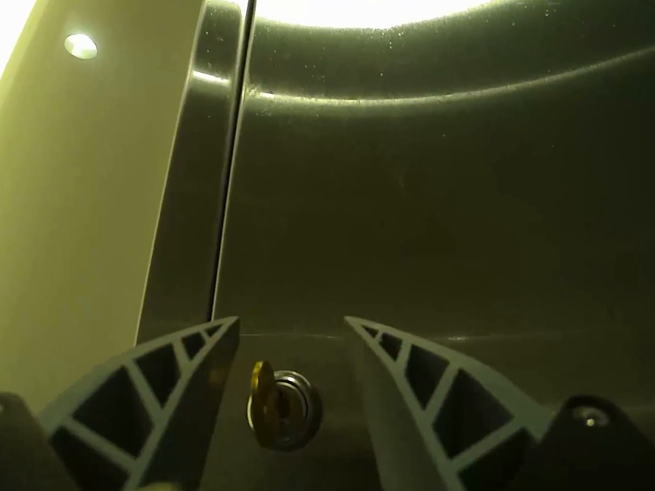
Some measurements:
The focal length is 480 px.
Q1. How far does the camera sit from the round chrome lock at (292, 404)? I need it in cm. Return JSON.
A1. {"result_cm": 13.5}

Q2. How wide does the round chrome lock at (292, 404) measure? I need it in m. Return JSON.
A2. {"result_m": 0.022}

